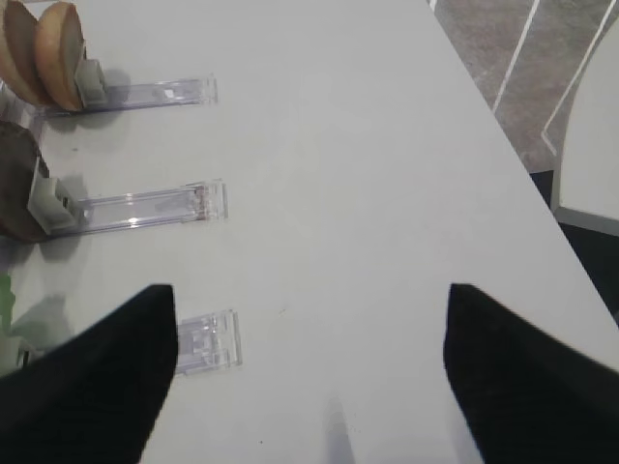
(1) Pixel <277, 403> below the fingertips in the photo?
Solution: Yes.
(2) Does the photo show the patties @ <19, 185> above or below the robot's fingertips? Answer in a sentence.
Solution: The patties @ <19, 185> appears above the robot's fingertips in the photo.
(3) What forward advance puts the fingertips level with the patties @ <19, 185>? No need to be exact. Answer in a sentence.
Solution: Moving straight along its axis, the tool tip reaches the level of the patties @ <19, 185> after 0.22 m.
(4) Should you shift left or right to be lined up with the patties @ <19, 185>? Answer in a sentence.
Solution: Relative to the end effector, the patties @ <19, 185> falls on the left.
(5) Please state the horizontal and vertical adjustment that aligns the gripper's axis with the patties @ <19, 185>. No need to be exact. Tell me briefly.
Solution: Move 0.21 m to the left and 0.04 m down.
